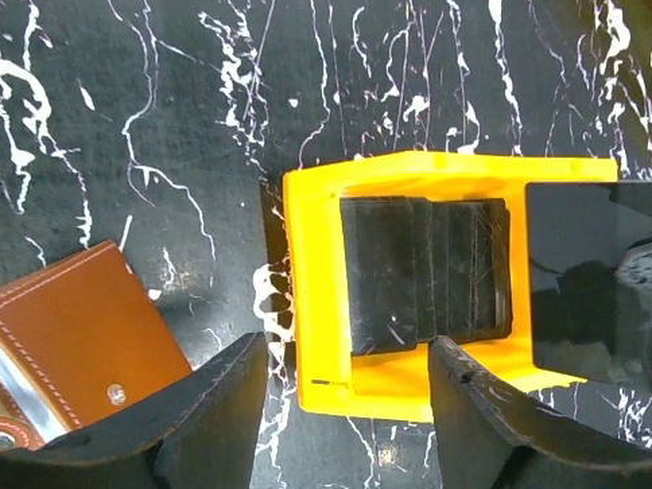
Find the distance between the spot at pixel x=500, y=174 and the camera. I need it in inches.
Looks like 10.0 inches.
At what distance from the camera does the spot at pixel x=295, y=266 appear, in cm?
I'd say 25.9 centimeters.
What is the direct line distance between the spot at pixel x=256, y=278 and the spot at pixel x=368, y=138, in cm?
I get 10.6 centimeters.
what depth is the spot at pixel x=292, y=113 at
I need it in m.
0.293 meters from the camera.
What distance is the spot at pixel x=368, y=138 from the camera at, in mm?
Its depth is about 312 millimeters.
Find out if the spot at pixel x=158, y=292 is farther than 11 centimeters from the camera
Yes.
